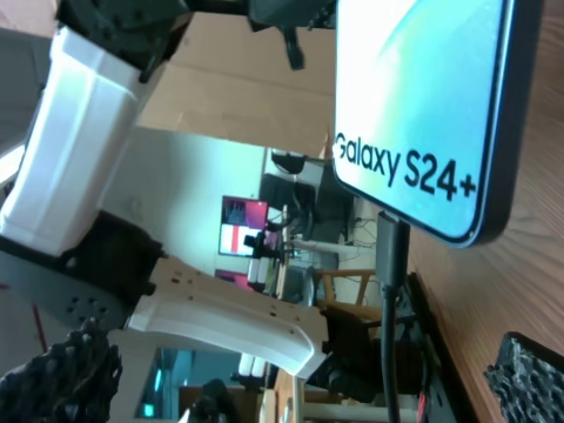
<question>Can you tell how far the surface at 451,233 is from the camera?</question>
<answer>75mm.</answer>
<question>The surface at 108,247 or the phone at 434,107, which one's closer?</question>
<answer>The phone at 434,107.</answer>
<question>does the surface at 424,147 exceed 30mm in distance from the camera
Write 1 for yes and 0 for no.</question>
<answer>1</answer>
